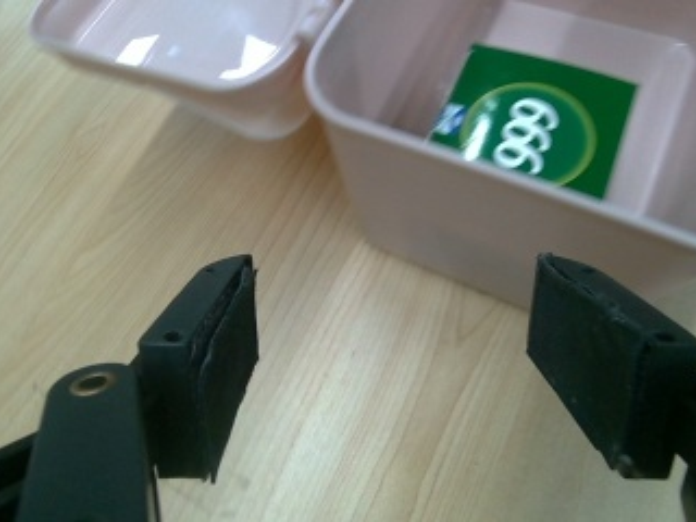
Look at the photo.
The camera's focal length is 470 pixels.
Operator: For the spot at [340, 222] and the box wall near [449, 218], whose distance to the camera is larger? Answer in a sentence.
Robot: The spot at [340, 222] is further away.
Operator: For the spot at [681, 94] and the spot at [5, 96], whose distance to the camera is larger? Answer in a sentence.
Robot: The spot at [5, 96] is further away.
Operator: For the spot at [357, 22] and the spot at [453, 57], whose distance to the camera is larger? Answer in a sentence.
Robot: The spot at [453, 57] is further away.
Operator: Could you check if the spot at [444, 431] is closer to the camera than 30 cm?
Robot: Yes
